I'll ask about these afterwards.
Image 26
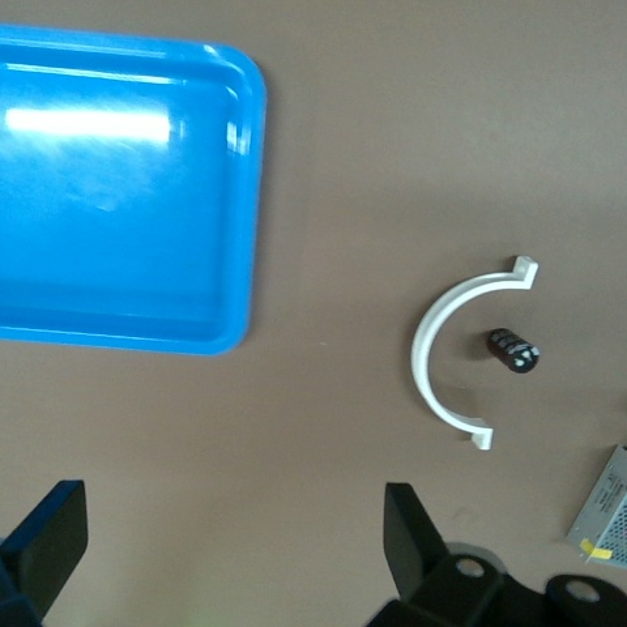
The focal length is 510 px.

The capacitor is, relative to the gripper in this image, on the right.
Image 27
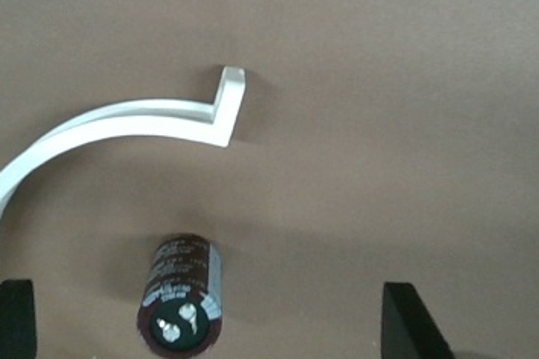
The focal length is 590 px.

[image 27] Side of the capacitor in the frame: left.
